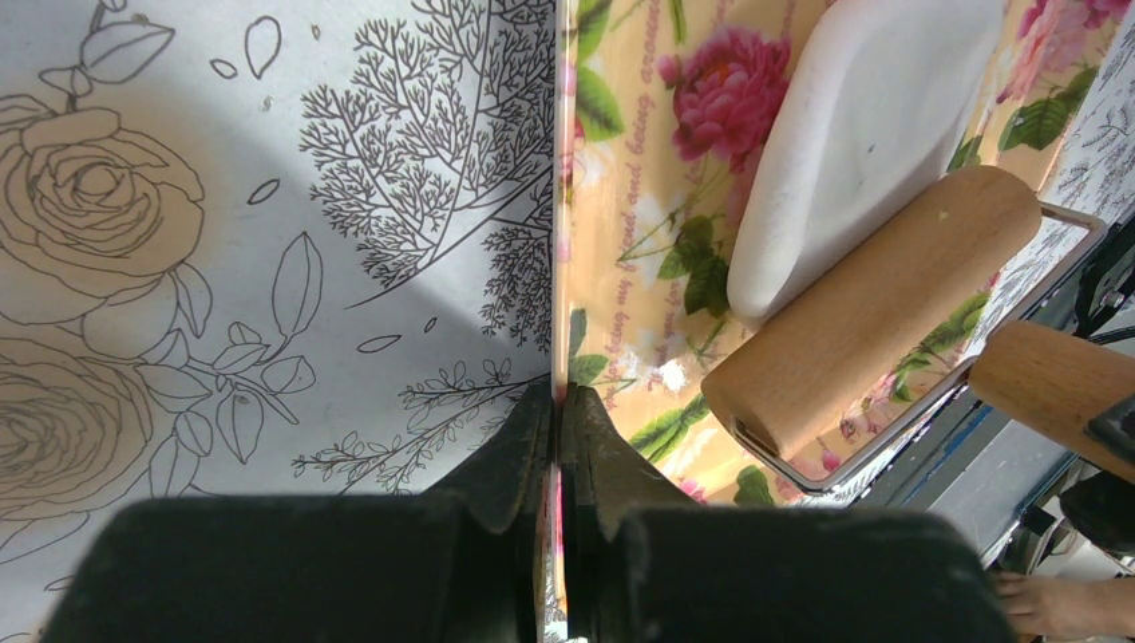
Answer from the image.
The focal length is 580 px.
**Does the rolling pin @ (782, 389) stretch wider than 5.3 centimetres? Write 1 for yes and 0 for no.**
0

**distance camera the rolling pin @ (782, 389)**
about 0.15 metres

